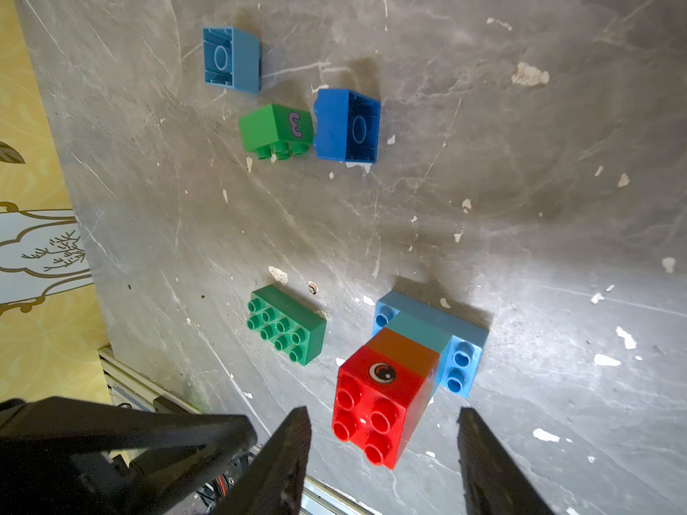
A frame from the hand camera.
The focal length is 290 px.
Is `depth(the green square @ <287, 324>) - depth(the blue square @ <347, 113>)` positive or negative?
Positive
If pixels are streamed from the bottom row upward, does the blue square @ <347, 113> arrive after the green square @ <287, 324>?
Yes
